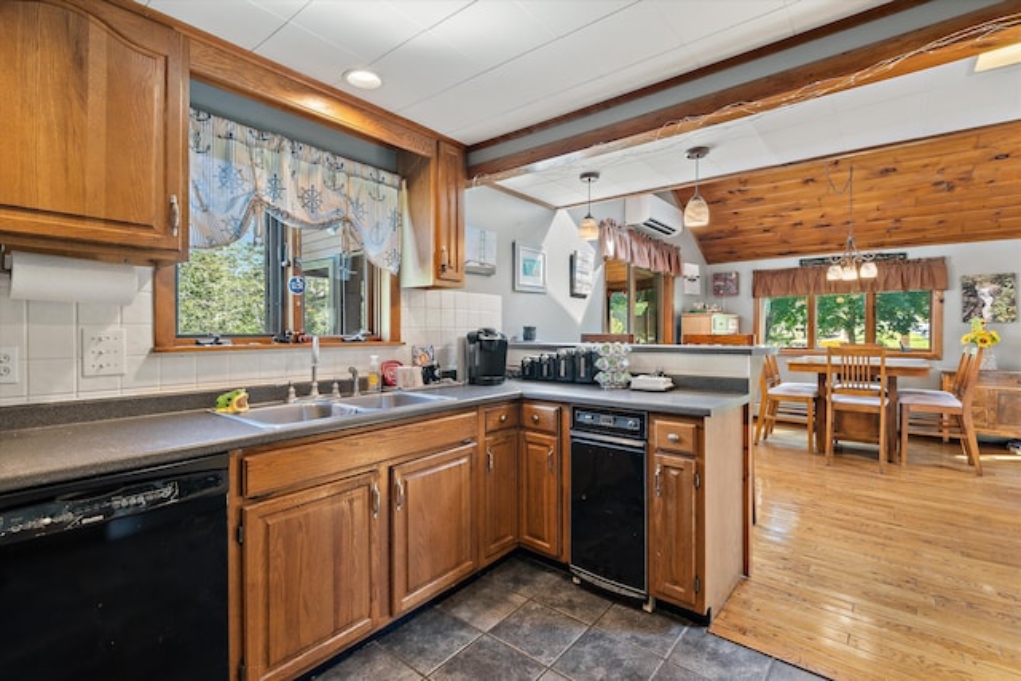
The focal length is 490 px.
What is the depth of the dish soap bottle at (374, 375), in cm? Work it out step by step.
Opposite edges: (373, 354), (373, 392)
True size ≈ 19.6 cm
Size in pixels = 392 - 354 = 38 px
Depth = focal length * true size / size in pixels = 490 * 19.6 / 38 = 252.7 cm
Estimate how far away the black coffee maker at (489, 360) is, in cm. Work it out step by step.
Opposite edges: (486, 327), (486, 385)
True size ≈ 33.6 cm
Size in pixels = 385 - 327 = 58 px
Depth = focal length * true size / size in pixels = 490 * 33.6 / 58 = 283.9 cm
